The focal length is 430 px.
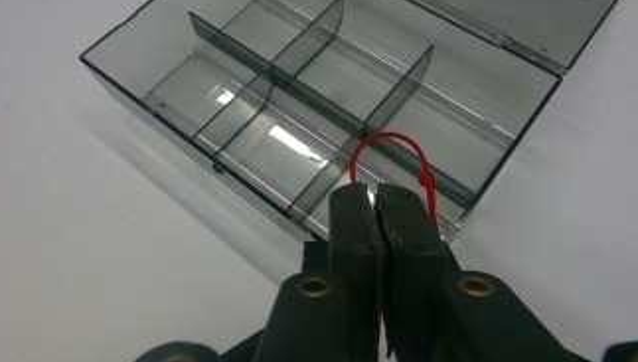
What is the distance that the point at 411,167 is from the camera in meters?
0.210

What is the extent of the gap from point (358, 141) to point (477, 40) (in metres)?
0.093

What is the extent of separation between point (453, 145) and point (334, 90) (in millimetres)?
71

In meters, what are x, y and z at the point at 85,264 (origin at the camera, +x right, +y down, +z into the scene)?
(-0.111, 0.040, 0.207)

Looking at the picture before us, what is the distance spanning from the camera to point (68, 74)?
25.8cm

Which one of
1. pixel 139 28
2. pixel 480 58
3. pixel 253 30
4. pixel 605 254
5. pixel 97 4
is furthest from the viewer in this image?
pixel 97 4

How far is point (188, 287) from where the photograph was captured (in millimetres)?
198

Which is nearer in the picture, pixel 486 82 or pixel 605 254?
pixel 605 254

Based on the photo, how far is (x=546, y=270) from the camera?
0.191 metres

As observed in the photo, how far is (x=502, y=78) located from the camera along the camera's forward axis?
0.234 meters

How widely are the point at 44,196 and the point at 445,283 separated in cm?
22.3

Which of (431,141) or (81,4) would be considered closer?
(431,141)

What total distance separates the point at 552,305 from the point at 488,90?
115 millimetres

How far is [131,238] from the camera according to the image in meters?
0.211

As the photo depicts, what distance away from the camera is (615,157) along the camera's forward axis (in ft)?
0.700

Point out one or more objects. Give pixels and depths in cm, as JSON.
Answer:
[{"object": "cells", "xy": [311, 105], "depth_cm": 22.7}]

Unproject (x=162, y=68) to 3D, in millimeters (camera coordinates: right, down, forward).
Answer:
(-87, -63, 243)

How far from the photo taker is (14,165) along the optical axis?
0.765 feet
